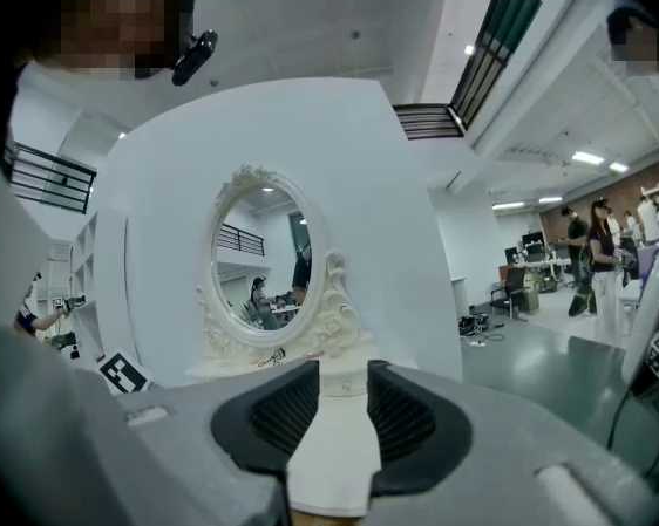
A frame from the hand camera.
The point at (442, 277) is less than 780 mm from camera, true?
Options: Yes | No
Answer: Yes
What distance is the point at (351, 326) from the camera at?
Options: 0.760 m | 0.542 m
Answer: 0.542 m
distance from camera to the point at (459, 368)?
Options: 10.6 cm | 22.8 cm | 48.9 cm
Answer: 48.9 cm
